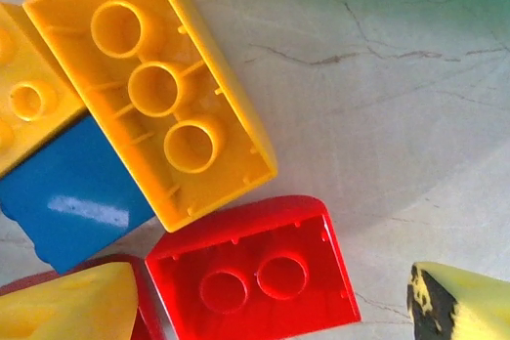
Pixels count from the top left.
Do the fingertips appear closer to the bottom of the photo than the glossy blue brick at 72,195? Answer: yes
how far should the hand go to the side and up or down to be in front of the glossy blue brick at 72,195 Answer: 5.4 cm to the left / 1.3 cm up
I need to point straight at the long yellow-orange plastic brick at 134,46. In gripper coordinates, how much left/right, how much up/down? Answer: 3.4 cm to the left / 5.1 cm up
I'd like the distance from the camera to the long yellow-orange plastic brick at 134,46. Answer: 9.3 cm
